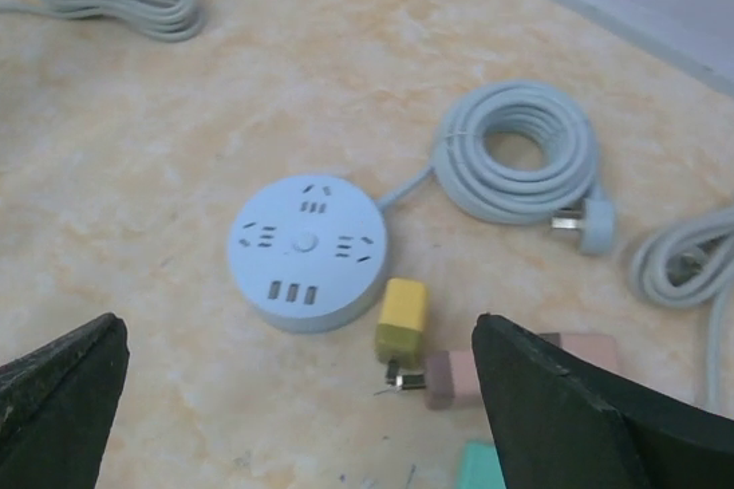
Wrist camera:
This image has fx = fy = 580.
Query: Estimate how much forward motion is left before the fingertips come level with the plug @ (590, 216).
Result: Approx. 0.17 metres
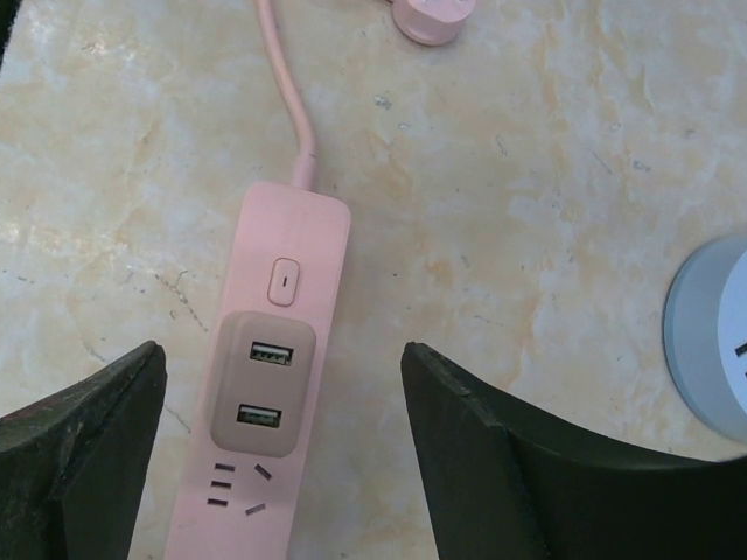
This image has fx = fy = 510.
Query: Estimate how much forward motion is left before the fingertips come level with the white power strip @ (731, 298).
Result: Approx. 0.06 metres
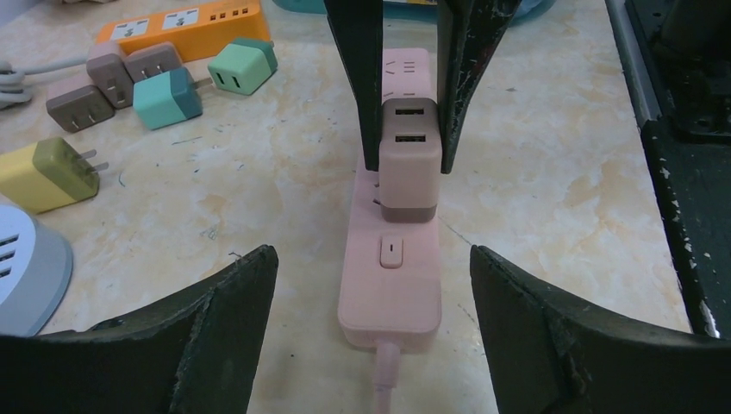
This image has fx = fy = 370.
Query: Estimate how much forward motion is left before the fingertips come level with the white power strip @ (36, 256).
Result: Approx. 0.03 metres
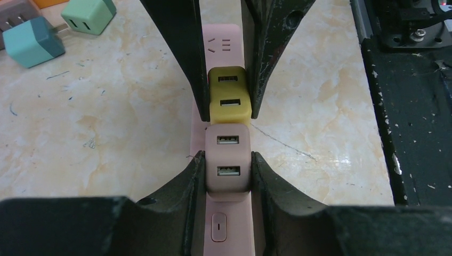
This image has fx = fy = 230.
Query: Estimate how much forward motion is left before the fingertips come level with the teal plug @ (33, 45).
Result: Approx. 0.14 metres
